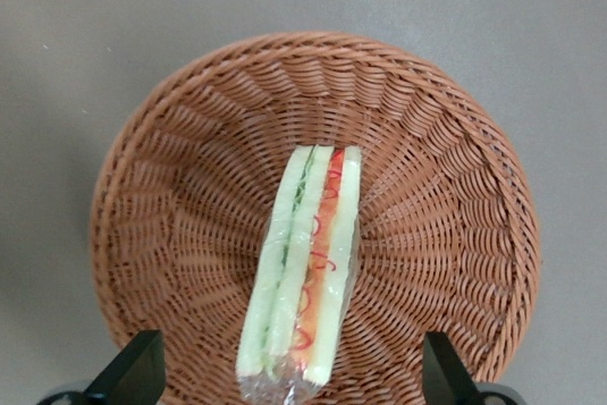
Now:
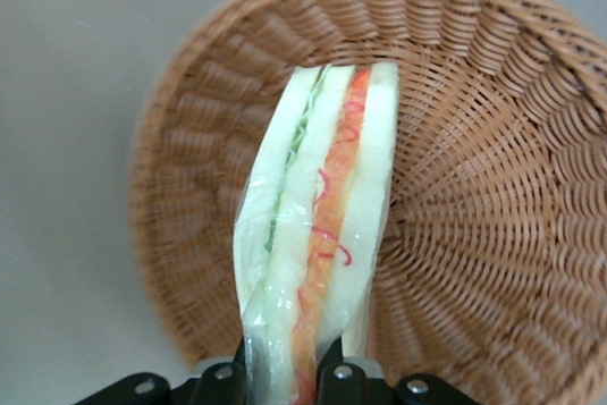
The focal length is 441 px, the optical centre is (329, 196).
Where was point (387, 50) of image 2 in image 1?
[335, 108]
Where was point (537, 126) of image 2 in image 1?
[451, 181]
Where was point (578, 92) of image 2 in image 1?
[482, 162]
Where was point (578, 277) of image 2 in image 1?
[474, 301]
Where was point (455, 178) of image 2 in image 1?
[385, 219]
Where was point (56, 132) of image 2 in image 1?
[1, 147]
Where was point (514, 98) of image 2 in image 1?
[435, 157]
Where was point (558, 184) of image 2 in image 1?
[464, 227]
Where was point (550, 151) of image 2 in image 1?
[460, 201]
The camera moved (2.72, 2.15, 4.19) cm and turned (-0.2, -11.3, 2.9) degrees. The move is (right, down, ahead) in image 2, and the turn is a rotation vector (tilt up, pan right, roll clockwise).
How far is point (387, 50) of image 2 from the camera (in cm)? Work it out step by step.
In image 1: (335, 108)
Lens distortion: small
Corrected for the turn = (335, 108) rotated by (0.2, 11.3, -2.9) degrees = (419, 102)
Parallax in y = 102 − 50 = 52 px
Pixels from centre = 102 − 196 = -94 px
Depth = (focal length × move down − pixels from centre × move ahead) ÷ parallax = (441 × 2.15 − (-94) × 4.19) ÷ 52 = (948.15 − (-393.86)) ÷ 52 = 1342.01 ÷ 52 = 25.8 cm
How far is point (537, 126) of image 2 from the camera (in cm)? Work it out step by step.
In image 1: (451, 181)
Lens distortion: small
Corrected for the turn = (451, 181) rotated by (0.2, 11.3, -2.9) degrees = (550, 169)
Parallax in y = 169 − 126 = 43 px
Pixels from centre = 169 − 196 = -27 px
Depth = (focal length × move down − pixels from centre × move ahead) ÷ parallax = (441 × 2.15 − (-27) × 4.19) ÷ 43 = (948.15 − (-113.13)) ÷ 43 = 1061.28 ÷ 43 = 24.7 cm
